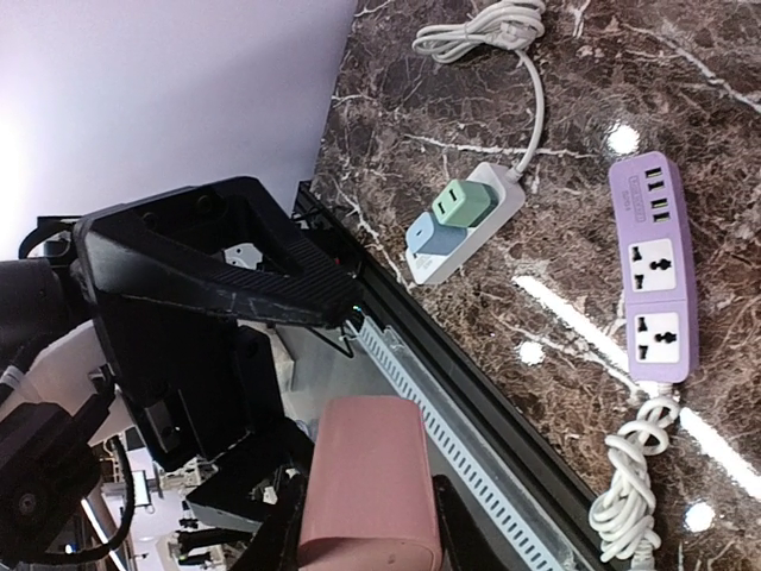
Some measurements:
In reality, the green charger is 56 mm wide.
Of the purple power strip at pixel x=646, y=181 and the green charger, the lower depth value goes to the purple power strip.
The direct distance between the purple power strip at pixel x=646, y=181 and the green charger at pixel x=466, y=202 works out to 149 mm.
